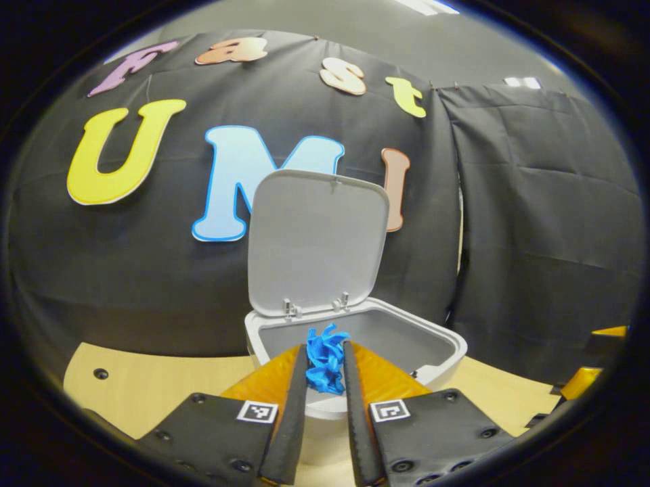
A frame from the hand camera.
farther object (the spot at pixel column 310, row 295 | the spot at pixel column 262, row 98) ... the spot at pixel column 262, row 98
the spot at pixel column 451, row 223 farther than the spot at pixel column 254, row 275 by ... 0.456m
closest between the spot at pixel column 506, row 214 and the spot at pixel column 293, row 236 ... the spot at pixel column 293, row 236
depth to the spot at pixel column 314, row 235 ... 0.264m
